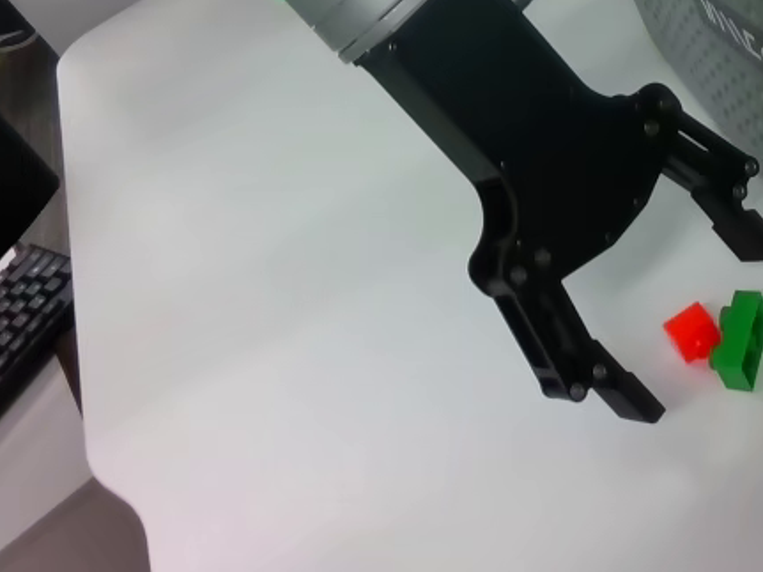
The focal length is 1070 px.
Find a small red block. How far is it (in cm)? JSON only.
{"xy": [691, 333], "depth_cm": 37.1}
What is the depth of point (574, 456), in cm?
37.4
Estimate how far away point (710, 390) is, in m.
0.370
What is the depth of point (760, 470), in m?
0.343
